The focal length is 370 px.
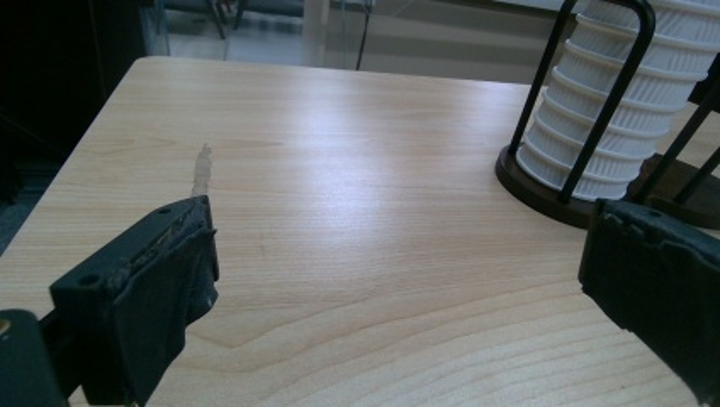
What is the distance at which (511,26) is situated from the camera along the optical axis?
5.133ft

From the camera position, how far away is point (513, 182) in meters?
0.259

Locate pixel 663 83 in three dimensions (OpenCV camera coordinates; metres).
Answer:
(0.167, -0.066, 0.201)

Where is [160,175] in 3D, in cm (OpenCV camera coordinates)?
(-11.8, -1.7, 21.6)

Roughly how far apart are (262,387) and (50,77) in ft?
4.152

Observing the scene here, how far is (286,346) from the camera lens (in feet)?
0.460

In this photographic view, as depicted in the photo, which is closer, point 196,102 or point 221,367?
point 221,367

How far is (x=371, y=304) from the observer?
0.163m

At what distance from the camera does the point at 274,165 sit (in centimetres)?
24.5

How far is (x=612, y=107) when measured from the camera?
0.203 m

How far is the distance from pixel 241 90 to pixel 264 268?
229 millimetres

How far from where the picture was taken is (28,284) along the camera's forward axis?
0.146 meters

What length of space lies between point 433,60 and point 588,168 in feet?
4.826

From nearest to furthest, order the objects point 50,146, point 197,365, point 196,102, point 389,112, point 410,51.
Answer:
1. point 197,365
2. point 196,102
3. point 389,112
4. point 50,146
5. point 410,51

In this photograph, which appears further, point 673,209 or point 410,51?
point 410,51

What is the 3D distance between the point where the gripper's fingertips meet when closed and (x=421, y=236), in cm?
9.8

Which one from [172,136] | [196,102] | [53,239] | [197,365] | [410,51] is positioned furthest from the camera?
[410,51]

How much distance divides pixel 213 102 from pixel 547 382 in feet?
0.995

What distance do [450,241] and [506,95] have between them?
0.328m

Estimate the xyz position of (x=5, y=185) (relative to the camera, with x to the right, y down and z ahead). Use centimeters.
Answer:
(-102.4, -5.2, 105.9)

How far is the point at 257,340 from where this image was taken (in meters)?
0.141

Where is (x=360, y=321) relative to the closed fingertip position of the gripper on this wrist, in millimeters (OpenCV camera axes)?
(-9, 42, 41)

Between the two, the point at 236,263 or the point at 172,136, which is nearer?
the point at 236,263

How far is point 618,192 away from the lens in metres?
0.248

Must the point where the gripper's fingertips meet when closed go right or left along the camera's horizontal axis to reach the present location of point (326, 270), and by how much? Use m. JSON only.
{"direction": "left", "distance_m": 0.025}

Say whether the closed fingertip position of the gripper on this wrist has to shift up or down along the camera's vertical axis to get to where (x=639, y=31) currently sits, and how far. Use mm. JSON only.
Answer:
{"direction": "up", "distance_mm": 95}

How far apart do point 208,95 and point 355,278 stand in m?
0.236
